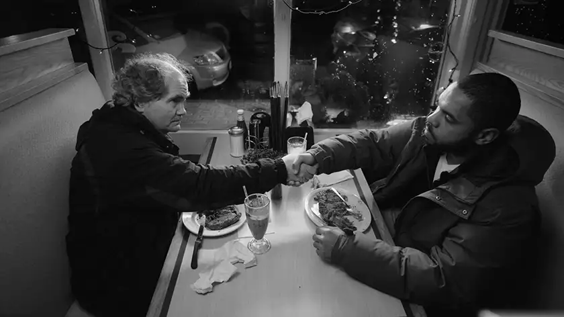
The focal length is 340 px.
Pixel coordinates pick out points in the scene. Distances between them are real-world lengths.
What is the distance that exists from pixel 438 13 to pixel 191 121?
1.92 metres

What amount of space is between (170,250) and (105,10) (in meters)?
1.77

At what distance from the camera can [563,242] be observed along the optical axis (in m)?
1.24

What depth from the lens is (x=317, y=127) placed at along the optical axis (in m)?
2.57

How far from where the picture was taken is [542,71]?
1.71 meters

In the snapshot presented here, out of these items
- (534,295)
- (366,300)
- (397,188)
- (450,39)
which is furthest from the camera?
(450,39)

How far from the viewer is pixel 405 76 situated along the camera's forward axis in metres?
2.51

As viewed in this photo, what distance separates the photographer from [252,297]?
42.3 inches

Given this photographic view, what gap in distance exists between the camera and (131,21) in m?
2.31

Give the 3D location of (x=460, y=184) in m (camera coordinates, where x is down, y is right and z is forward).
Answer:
(0.10, 0.66, 1.28)

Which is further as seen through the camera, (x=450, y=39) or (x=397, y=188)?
(x=450, y=39)

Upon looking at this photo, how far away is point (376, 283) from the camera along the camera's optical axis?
1117 millimetres

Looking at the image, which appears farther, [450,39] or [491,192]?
[450,39]

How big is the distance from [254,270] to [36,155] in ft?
3.20

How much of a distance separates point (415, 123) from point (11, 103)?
177 cm

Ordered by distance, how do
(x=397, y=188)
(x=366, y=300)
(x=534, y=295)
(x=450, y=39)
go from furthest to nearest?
(x=450, y=39) > (x=397, y=188) > (x=534, y=295) > (x=366, y=300)

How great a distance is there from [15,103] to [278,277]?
123cm

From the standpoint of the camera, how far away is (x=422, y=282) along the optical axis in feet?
3.64

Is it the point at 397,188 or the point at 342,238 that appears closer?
the point at 342,238

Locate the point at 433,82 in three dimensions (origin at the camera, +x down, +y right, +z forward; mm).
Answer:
(-555, 1112, 2518)

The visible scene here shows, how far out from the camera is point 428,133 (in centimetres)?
148

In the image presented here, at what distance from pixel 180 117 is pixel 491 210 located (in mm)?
1267

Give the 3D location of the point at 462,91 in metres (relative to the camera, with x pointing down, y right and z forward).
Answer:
(-0.25, 0.69, 1.30)
